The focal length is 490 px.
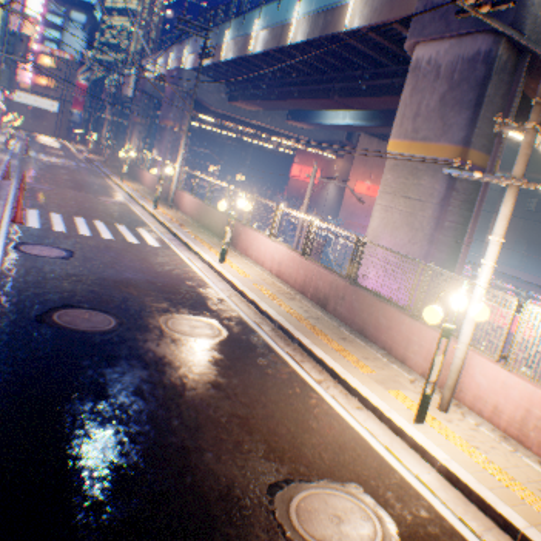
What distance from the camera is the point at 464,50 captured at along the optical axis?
12096 millimetres

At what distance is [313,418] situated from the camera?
25.1ft

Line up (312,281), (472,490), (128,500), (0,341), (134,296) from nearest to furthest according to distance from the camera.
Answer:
(128,500) < (472,490) < (0,341) < (134,296) < (312,281)

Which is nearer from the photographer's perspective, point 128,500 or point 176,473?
point 128,500

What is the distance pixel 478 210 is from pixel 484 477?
7.52 metres

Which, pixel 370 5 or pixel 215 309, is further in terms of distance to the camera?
pixel 370 5

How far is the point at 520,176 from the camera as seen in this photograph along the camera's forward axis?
25.1ft

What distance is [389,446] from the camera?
7.28 m

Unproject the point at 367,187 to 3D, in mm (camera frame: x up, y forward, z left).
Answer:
(8268, 47723, -9759)

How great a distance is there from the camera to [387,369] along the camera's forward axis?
10.0m

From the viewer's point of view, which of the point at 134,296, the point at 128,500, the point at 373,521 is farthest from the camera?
the point at 134,296

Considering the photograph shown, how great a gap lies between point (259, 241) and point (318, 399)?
32.9 feet

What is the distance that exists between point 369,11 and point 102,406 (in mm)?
16740

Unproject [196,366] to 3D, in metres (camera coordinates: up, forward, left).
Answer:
(-1.61, 8.61, 1.21)

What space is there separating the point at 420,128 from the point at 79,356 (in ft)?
33.7

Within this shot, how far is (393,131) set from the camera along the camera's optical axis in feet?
46.9

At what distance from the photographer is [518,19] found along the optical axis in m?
10.8

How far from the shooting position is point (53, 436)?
19.3 ft

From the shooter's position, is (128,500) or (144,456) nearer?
(128,500)

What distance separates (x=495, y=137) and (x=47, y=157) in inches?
1510

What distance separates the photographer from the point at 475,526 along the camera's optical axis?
580cm

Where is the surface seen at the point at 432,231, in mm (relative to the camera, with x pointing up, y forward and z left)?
(1018, 12459, -4259)

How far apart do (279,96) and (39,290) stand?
24900mm
